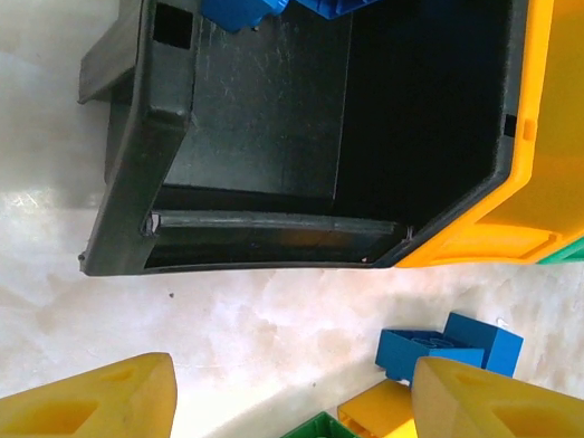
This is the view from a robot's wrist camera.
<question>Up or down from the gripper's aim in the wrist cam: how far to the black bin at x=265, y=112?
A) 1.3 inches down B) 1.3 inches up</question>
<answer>B) 1.3 inches up</answer>
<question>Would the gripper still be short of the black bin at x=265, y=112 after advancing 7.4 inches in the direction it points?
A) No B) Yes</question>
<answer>A) No</answer>
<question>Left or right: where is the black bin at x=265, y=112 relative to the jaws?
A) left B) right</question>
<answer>A) left</answer>
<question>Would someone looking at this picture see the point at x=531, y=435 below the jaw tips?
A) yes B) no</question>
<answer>A) yes</answer>
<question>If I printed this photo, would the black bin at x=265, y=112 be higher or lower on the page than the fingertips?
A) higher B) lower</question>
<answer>A) higher</answer>
